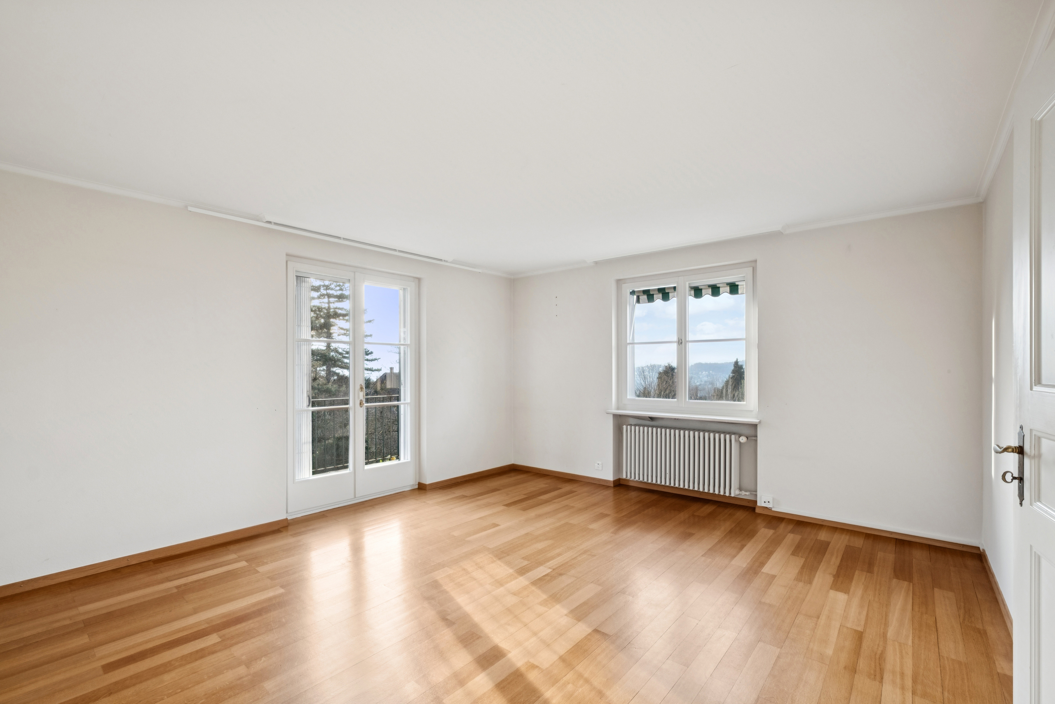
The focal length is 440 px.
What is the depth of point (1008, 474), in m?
1.159
